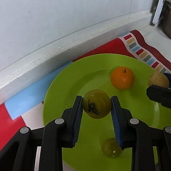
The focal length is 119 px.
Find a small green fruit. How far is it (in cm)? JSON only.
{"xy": [110, 149], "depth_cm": 12.2}
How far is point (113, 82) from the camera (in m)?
0.194
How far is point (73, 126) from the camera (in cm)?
7.8
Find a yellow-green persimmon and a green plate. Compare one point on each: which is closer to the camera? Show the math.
Yellow-green persimmon: pixel (96, 103), depth ~ 10.6 cm
Green plate: pixel (63, 80), depth ~ 19.7 cm
Comparison: 10.6 < 19.7
Closer: yellow-green persimmon
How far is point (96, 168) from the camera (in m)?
0.114
